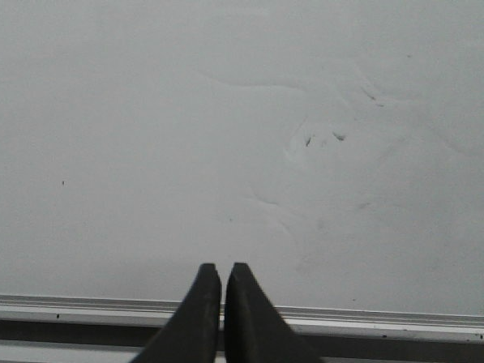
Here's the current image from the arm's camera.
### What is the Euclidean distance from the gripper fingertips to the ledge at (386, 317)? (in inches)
7 inches.

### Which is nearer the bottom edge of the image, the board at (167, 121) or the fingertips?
The fingertips.

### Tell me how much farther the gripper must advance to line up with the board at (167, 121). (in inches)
5 inches.

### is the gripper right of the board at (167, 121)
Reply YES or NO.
YES.

